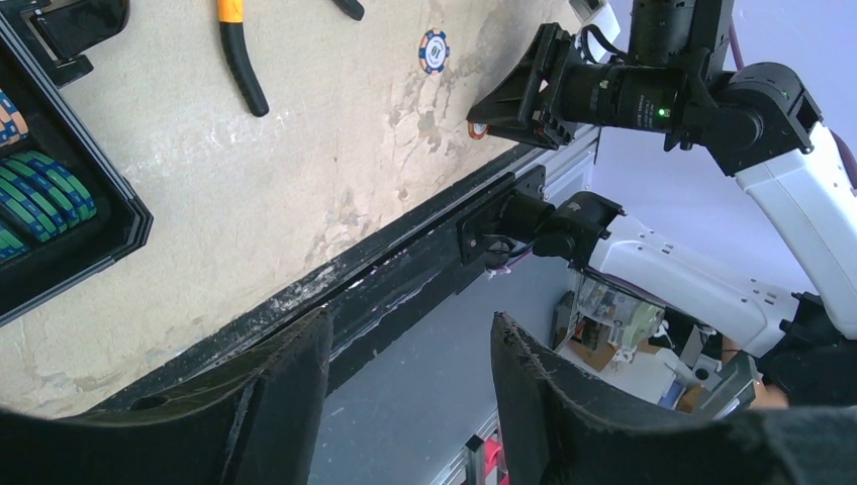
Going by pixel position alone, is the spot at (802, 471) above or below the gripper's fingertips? below
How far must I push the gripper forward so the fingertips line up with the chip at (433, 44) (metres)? 0.329 metres
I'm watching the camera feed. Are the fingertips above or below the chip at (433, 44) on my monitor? below
